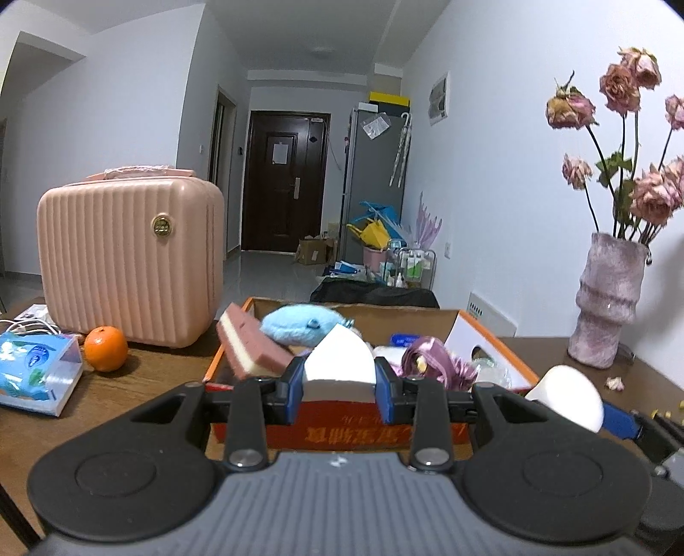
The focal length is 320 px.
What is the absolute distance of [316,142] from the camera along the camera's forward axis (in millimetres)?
4388

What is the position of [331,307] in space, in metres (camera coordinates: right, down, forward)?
(-0.014, 0.031, 0.472)

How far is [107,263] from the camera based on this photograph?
1.154 ft

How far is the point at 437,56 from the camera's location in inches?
76.14

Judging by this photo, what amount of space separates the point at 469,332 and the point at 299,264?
3828mm

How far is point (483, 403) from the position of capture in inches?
3.31

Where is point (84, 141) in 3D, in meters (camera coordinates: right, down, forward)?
(-2.413, -1.368, 2.050)

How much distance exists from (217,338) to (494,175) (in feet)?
4.427

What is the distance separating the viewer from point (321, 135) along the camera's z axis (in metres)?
4.362

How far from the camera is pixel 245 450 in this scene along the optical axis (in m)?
0.062

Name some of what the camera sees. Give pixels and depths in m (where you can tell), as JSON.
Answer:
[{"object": "white wedge sponge", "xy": [338, 364], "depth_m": 0.128}, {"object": "round white sponge", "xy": [571, 398], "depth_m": 0.157}, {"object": "pink case", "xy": [128, 257], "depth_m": 0.354}, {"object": "tissue pack", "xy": [36, 370]}, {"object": "orange cardboard box", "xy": [342, 432], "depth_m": 0.266}, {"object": "brown table", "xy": [128, 394], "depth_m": 0.300}]

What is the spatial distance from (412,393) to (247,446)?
6.0cm

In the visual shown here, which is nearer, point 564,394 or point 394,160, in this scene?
point 564,394

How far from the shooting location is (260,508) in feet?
0.144

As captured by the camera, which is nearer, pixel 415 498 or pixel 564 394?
pixel 415 498

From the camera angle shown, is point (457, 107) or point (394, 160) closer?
point (457, 107)

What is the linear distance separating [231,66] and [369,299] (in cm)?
349.5

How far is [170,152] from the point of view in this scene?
7.296 ft
